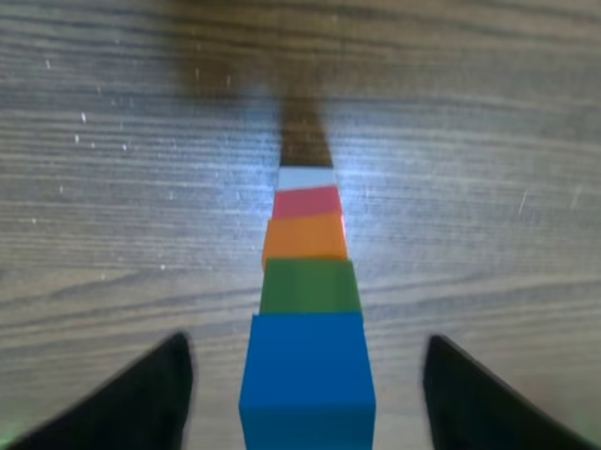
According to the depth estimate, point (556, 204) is 200 mm from the camera.
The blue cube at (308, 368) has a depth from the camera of 83 mm.
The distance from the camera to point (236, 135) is 182 mm.
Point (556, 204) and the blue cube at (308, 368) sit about 175 mm from each other.
